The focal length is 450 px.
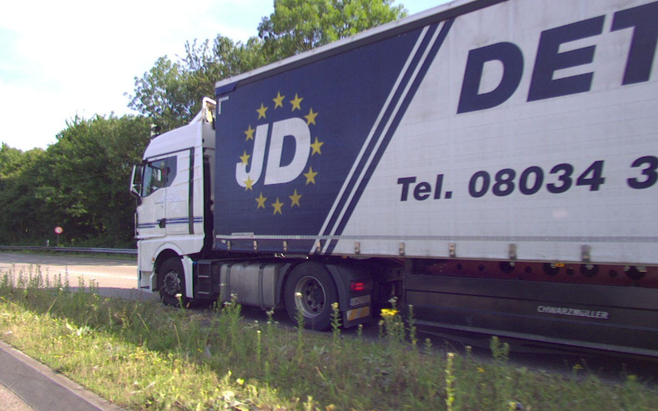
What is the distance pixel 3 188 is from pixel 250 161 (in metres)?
67.4

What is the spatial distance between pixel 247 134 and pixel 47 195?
44.7 m

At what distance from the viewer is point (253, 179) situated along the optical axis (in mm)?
7173

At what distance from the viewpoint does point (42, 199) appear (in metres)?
43.4

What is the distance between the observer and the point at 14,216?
5375cm

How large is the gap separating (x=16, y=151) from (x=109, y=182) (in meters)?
35.8

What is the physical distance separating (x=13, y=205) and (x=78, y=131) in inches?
846

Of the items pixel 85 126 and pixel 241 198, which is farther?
pixel 85 126

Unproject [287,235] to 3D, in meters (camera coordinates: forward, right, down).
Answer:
(6.59, -0.62, 0.44)

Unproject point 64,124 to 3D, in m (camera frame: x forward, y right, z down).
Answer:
(38.01, -22.43, -6.67)

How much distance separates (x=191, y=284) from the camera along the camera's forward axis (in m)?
8.09

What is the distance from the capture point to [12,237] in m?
63.1

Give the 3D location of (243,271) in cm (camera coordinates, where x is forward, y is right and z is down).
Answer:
(719, -139, 104)

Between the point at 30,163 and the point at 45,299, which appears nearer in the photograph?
the point at 45,299

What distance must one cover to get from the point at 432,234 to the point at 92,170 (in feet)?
129

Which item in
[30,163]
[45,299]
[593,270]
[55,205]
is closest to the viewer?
[593,270]

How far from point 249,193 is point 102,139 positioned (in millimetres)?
36742

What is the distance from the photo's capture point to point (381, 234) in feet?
18.3

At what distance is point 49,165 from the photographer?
145ft

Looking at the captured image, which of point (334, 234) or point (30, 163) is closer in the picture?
point (334, 234)

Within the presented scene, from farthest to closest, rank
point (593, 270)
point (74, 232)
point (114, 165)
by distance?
1. point (74, 232)
2. point (114, 165)
3. point (593, 270)

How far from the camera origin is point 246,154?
24.1 ft

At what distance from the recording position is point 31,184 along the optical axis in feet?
157
